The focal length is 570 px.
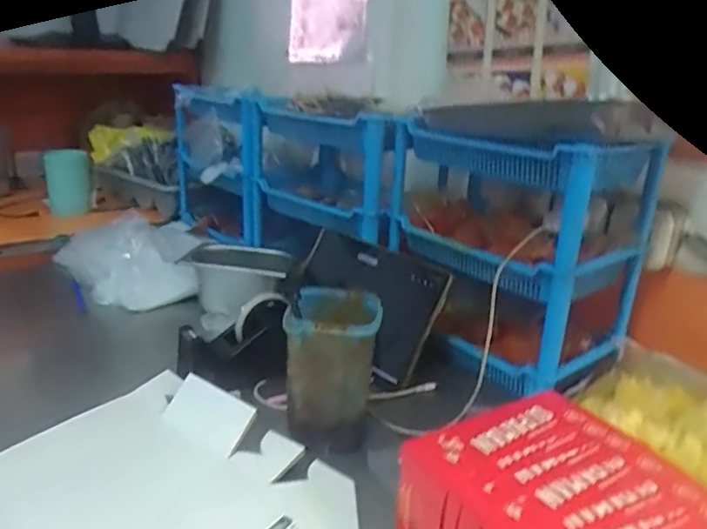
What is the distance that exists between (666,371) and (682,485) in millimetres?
370

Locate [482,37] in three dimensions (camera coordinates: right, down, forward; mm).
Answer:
(208, -364, 920)

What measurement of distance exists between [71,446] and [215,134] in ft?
2.133

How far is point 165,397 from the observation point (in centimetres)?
64.1

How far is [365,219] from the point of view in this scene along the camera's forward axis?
827 mm

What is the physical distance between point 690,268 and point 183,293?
729 millimetres

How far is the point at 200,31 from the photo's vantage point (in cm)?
138.8

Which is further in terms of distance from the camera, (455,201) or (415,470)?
(455,201)

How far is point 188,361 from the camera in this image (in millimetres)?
670

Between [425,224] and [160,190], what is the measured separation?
771 millimetres

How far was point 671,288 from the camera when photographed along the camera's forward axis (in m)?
0.751

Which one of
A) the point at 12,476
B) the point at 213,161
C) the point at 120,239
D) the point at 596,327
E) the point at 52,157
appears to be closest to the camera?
the point at 12,476

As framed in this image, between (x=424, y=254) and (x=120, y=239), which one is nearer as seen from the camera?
(x=424, y=254)

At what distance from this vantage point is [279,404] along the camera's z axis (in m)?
0.684

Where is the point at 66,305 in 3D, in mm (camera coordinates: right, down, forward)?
(-470, 68, 937)

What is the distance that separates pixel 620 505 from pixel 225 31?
140.6 cm

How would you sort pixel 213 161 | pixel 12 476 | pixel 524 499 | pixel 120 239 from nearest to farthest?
1. pixel 524 499
2. pixel 12 476
3. pixel 120 239
4. pixel 213 161

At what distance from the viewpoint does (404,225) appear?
2.605ft

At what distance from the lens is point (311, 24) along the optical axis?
1065 millimetres

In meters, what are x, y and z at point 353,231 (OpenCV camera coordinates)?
(-0.001, -0.050, 0.862)

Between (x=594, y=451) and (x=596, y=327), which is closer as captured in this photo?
(x=594, y=451)

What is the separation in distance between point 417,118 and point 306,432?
0.417 metres

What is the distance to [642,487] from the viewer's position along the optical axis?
41.0 centimetres
